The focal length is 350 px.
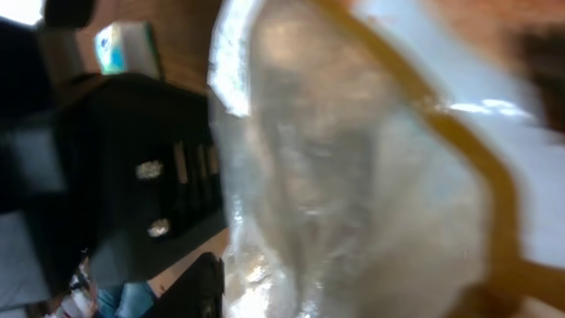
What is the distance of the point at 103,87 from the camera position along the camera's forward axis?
101 millimetres

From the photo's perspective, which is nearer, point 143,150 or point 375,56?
point 375,56

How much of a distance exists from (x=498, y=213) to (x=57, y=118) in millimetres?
102

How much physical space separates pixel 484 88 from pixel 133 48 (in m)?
0.228

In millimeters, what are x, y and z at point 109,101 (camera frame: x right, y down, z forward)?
(-49, -16, 101)

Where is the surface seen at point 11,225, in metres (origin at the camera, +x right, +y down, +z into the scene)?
(-0.063, 0.015, 0.085)

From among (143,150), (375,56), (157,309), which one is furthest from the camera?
(143,150)

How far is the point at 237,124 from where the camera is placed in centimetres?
11.8

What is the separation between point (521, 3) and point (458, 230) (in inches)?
1.99

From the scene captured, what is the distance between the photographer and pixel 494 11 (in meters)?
0.070

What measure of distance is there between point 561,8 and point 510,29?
10 millimetres

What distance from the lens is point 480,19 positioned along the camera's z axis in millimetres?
72

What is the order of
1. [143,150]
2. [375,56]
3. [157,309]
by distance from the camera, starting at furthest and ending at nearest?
[143,150], [375,56], [157,309]

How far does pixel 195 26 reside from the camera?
19.4cm

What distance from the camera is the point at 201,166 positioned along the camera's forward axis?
125 mm

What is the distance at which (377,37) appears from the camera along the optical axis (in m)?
0.086

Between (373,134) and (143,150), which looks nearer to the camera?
(373,134)

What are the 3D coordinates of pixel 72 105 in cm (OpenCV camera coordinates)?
(-5.3, -1.4, 9.0)

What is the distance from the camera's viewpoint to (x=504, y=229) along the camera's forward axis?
3.00 inches

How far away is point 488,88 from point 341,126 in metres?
0.037

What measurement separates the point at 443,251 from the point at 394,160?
0.025 metres

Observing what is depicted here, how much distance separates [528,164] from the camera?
7.0 cm
